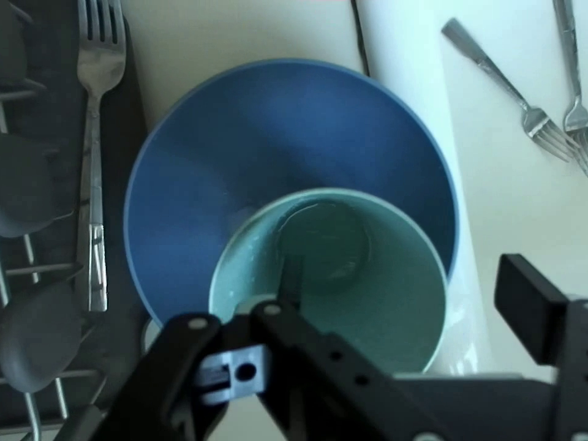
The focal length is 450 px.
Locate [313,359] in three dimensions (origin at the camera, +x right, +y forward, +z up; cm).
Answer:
(0.4, 9.2, -2.9)

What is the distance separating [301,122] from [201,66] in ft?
0.238

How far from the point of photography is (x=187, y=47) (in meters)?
0.273

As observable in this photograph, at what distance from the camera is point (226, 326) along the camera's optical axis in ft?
0.395

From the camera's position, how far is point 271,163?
28.0 centimetres

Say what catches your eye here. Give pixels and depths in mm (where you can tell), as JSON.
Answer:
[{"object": "wire dish rack", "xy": [10, 184]}, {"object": "fork", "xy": [100, 70], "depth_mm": 260}, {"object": "blue bowl", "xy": [291, 122], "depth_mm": 258}]

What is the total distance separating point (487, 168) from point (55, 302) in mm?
408

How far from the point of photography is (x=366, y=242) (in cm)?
27.5

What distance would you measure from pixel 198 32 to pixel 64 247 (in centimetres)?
14.9

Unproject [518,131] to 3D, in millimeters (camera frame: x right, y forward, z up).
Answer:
(232, 452, 91)

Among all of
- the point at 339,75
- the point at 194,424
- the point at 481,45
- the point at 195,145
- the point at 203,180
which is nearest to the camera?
the point at 194,424

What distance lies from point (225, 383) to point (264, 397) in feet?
0.039

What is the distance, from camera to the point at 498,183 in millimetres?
457

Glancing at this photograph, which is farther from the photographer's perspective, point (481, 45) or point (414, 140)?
point (481, 45)

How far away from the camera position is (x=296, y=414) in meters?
0.102

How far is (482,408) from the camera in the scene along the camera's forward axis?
8.5cm

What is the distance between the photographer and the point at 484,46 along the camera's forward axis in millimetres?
441

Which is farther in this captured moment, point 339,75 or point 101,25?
point 101,25
